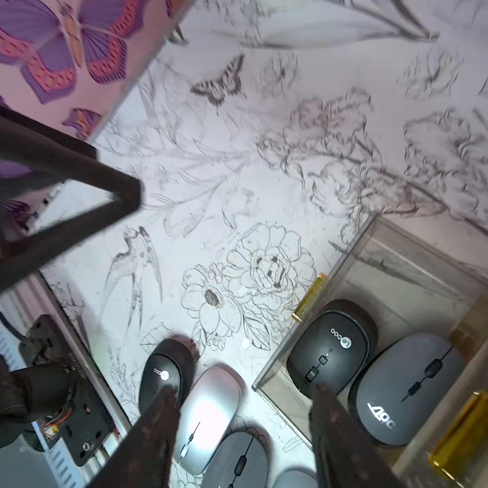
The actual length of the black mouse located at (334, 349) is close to 9.7 cm.
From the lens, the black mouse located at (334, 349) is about 26.0 cm away.
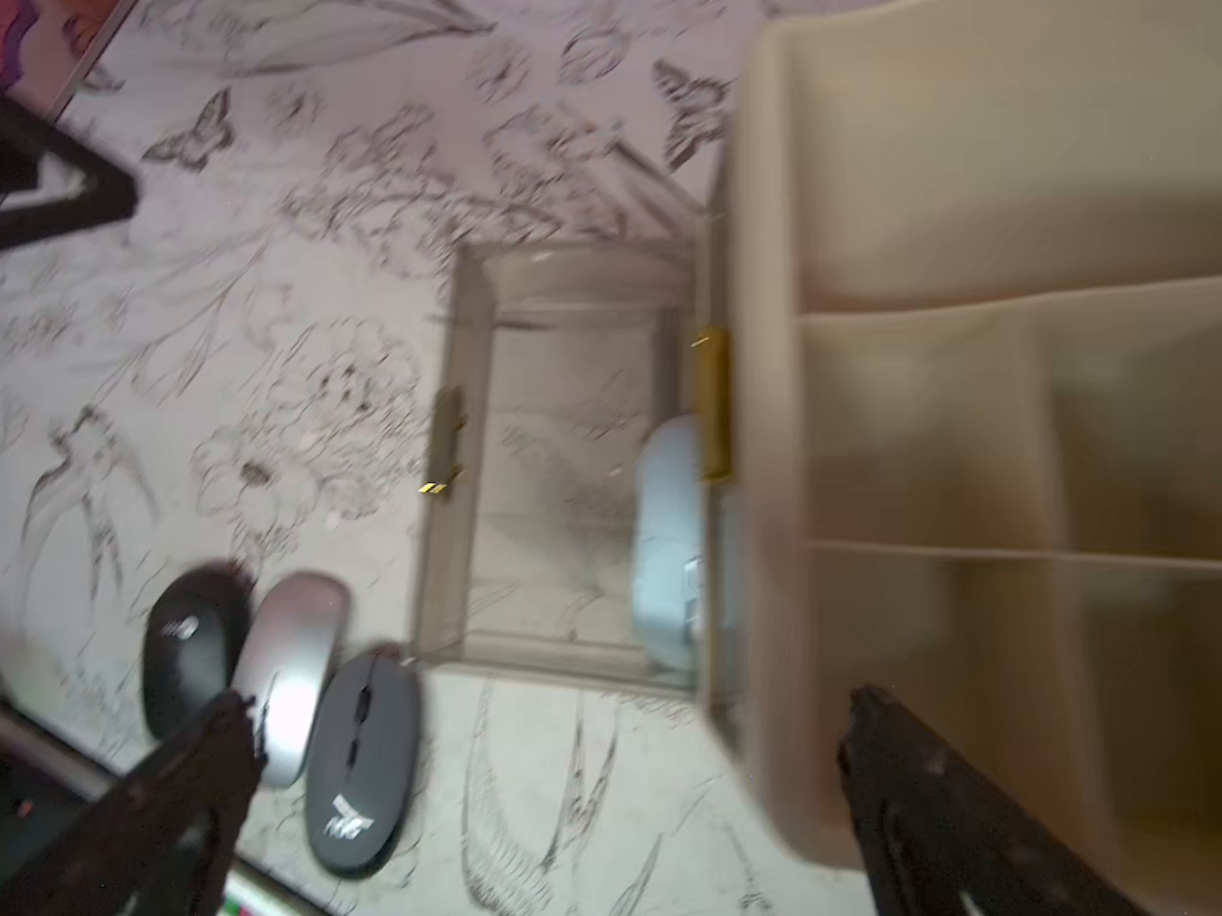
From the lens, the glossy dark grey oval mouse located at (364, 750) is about 34.5 cm away.
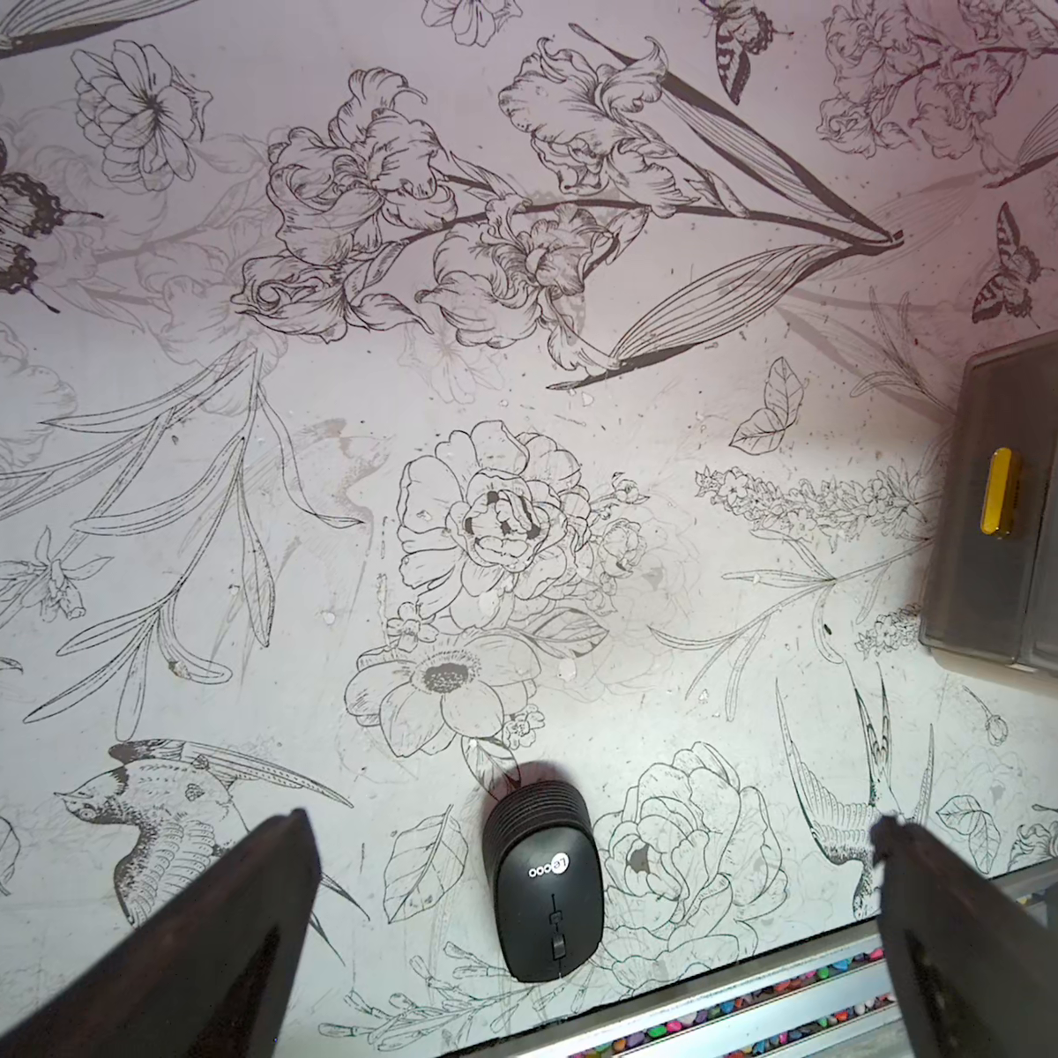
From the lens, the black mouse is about 29.8 cm away.
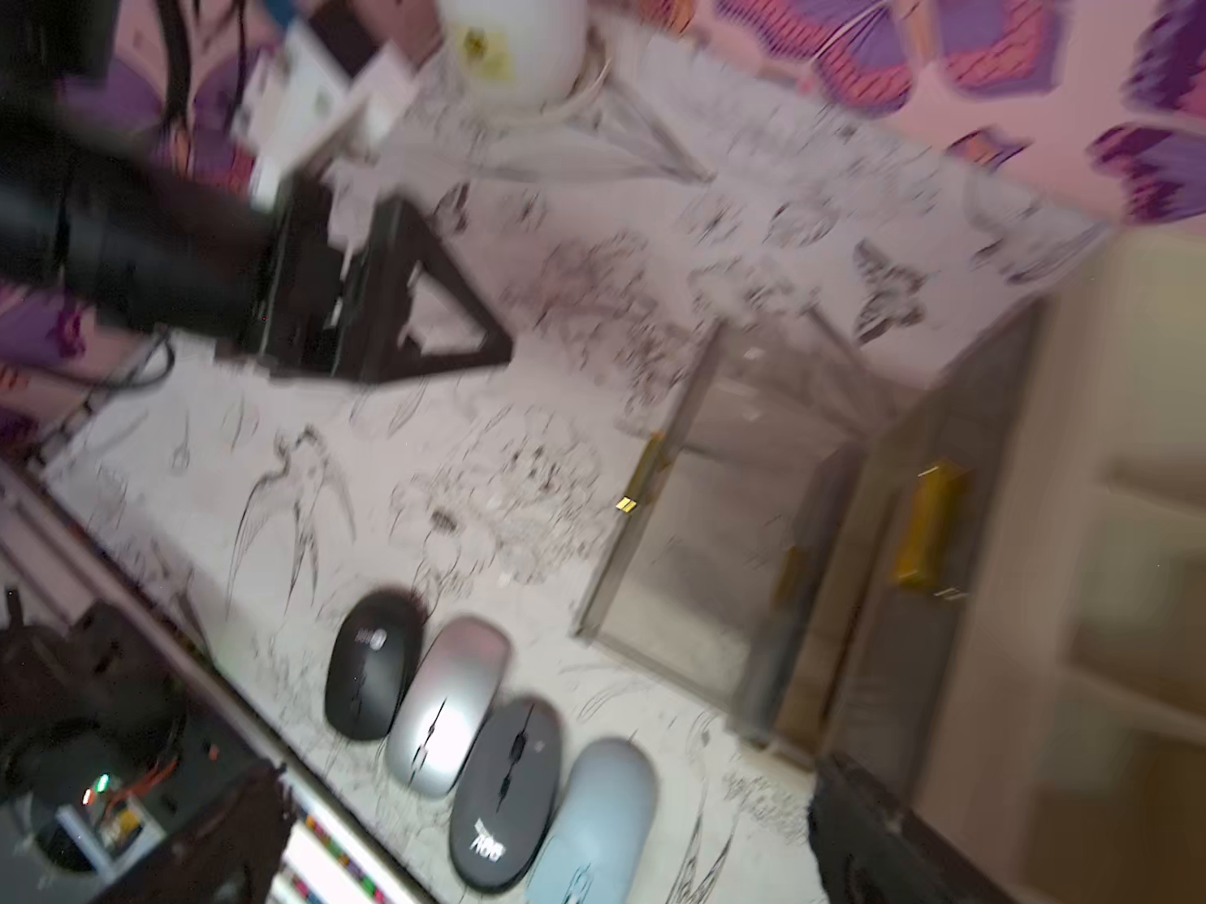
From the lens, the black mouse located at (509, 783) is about 35.4 cm away.
